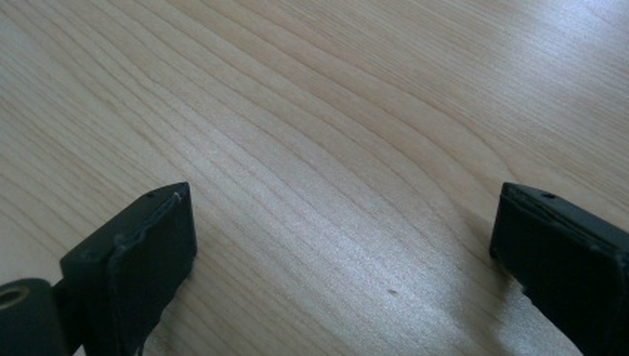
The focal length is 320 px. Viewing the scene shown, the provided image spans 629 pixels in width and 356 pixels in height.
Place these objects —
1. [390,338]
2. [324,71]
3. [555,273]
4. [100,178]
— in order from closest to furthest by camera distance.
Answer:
[555,273] < [390,338] < [100,178] < [324,71]

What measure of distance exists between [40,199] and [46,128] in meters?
0.031

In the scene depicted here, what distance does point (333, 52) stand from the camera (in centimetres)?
13.7

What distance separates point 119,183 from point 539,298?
0.412 feet

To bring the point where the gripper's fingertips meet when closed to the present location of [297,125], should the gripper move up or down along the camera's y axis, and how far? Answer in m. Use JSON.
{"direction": "up", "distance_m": 0.026}

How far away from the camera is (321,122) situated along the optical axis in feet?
0.396

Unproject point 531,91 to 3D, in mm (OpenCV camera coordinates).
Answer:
(86, -34, 127)

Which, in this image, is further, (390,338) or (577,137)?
(577,137)

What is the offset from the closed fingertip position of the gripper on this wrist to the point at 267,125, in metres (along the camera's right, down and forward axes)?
(-0.026, -0.026, 0.008)

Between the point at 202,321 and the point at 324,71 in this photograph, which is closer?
the point at 202,321

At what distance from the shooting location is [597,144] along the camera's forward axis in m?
0.115

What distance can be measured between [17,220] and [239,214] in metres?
0.072

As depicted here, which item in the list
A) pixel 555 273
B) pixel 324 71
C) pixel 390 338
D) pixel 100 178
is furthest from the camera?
pixel 324 71

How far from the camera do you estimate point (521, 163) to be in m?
0.112

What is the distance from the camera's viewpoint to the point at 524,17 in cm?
14.7

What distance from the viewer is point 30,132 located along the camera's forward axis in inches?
4.73

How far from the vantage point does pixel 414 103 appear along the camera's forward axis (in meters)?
0.125

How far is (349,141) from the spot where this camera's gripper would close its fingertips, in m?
0.020

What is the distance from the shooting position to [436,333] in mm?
88

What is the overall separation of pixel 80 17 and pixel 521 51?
19.9 centimetres

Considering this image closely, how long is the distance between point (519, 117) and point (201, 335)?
132mm

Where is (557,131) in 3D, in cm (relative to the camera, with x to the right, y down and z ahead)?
(9.0, -1.7, 11.8)

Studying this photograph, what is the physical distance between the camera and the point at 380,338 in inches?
3.45

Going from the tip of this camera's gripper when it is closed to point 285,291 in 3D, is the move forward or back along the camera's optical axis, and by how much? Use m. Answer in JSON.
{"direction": "back", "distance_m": 0.019}

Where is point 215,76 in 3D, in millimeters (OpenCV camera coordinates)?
(-40, -41, 132)

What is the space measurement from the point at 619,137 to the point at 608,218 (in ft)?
0.117

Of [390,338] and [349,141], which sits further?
[349,141]
